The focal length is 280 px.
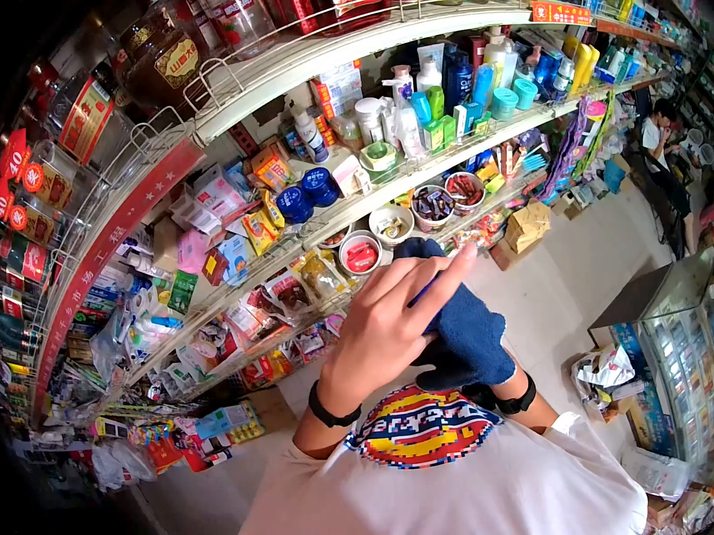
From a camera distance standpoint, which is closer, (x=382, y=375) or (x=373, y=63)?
(x=382, y=375)

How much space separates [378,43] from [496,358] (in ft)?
1.314

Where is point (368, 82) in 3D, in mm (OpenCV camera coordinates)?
(17, -514, 634)

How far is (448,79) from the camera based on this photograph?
579mm

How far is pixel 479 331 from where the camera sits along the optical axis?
251 mm

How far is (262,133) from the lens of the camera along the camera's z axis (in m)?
0.640

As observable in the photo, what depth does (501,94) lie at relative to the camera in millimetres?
571

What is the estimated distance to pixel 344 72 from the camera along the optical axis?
50.9cm

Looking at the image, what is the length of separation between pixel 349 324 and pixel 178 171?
0.922ft

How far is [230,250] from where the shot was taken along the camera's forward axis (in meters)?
0.660

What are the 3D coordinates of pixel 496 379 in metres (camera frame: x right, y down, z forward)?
(0.150, 0.124, 0.253)

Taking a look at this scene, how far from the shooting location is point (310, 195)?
0.613 meters

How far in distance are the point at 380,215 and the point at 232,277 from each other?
0.566m

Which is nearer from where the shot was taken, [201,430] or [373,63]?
[373,63]

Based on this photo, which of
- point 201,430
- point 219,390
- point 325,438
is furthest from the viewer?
point 219,390

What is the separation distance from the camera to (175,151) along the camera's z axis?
25.0cm

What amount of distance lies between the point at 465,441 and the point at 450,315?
0.160 metres

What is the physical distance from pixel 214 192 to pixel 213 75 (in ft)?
1.091

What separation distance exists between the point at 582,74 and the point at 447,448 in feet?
3.691

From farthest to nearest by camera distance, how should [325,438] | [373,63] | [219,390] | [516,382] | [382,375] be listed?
[219,390] > [373,63] > [325,438] > [516,382] > [382,375]

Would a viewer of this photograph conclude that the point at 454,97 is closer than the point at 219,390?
Yes

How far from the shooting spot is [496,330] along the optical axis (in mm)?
262

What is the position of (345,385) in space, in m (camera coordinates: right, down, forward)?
(-0.014, 0.125, 0.272)
